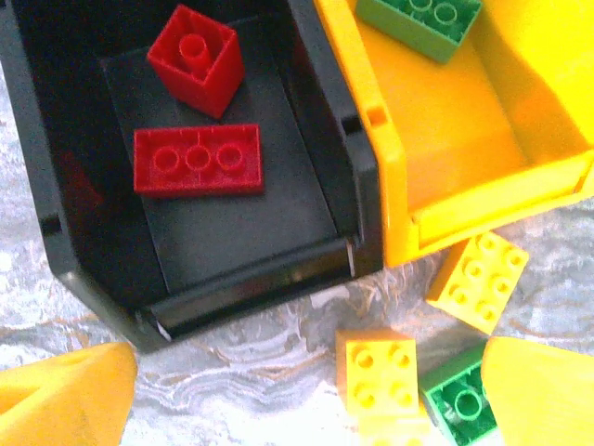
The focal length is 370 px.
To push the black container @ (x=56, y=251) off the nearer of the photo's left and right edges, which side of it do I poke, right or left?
right
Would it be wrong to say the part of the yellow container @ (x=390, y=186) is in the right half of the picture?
no
